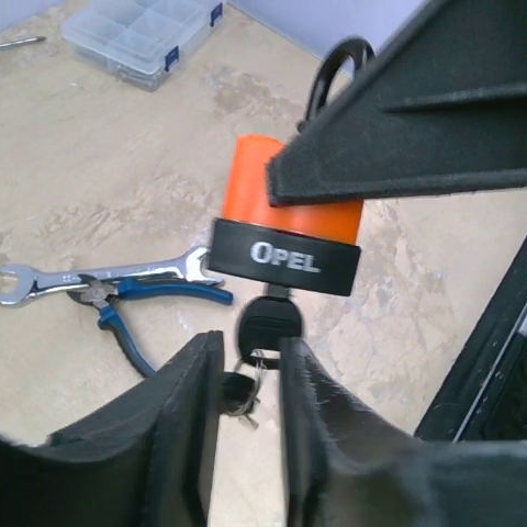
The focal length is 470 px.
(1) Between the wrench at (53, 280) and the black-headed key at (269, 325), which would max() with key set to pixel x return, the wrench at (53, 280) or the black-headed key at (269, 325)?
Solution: the black-headed key
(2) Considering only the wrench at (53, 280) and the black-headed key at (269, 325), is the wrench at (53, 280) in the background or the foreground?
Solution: the background
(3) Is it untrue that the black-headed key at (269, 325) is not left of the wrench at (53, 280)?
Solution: no
